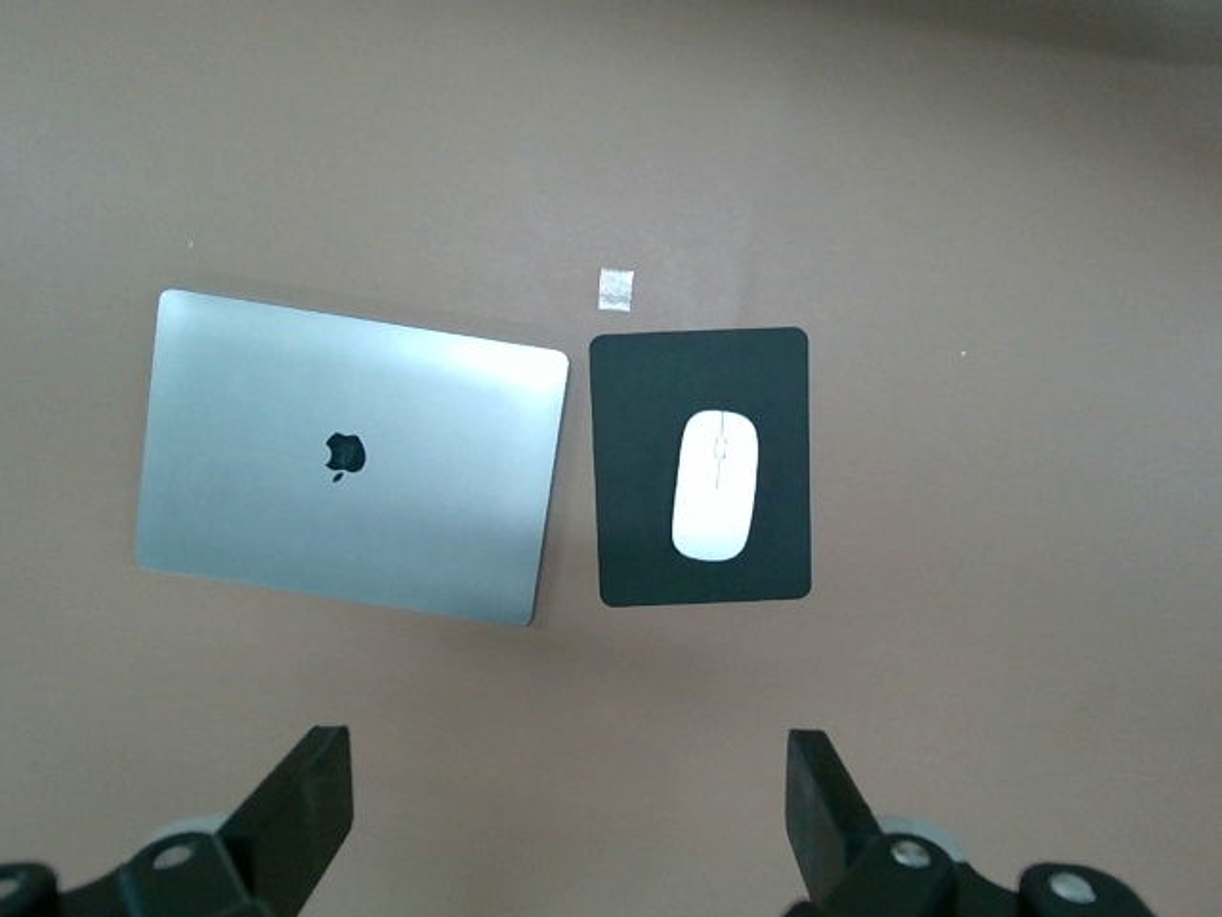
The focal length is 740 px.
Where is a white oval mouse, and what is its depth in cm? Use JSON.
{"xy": [718, 453], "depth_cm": 55.8}
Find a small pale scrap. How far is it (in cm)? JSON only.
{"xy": [613, 281], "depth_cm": 54.7}
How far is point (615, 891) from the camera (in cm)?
60.0
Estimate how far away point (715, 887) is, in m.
0.600
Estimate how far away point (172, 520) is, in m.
0.557
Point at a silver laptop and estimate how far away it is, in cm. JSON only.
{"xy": [358, 459], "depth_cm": 55.0}
